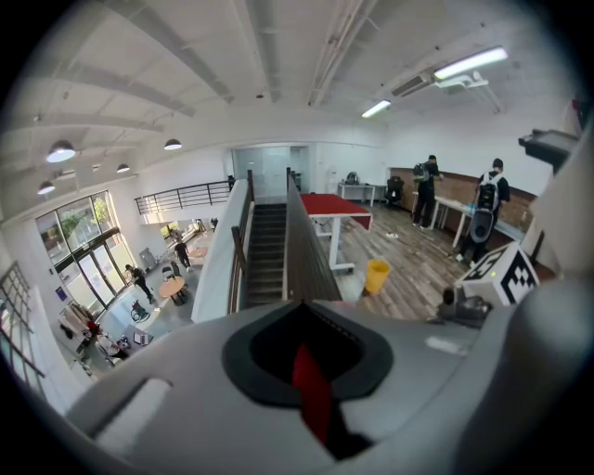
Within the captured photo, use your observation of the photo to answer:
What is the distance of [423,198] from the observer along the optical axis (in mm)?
2363

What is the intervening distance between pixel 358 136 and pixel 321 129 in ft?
4.108

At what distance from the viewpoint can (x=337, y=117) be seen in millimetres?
3552

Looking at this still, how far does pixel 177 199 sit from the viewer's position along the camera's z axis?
3.933m

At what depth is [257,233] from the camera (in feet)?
12.304

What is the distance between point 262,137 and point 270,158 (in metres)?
1.190

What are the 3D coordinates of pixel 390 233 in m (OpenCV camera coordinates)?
(1.641, -0.008, 2.213)

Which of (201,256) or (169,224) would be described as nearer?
(201,256)

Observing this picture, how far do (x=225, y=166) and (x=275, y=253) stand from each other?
10.636 feet

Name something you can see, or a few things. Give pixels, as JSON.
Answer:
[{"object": "cloth", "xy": [314, 394]}]

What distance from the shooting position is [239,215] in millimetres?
3193

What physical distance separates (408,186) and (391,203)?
0.873 m

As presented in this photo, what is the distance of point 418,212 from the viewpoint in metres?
2.505

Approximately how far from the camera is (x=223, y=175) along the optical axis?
390.1 centimetres

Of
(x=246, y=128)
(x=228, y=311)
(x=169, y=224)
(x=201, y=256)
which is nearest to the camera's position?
(x=228, y=311)

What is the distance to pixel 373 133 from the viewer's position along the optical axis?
3.730m

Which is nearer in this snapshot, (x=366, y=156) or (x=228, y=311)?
(x=228, y=311)

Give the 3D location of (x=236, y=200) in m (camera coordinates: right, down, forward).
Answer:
(-1.404, -0.755, 2.999)
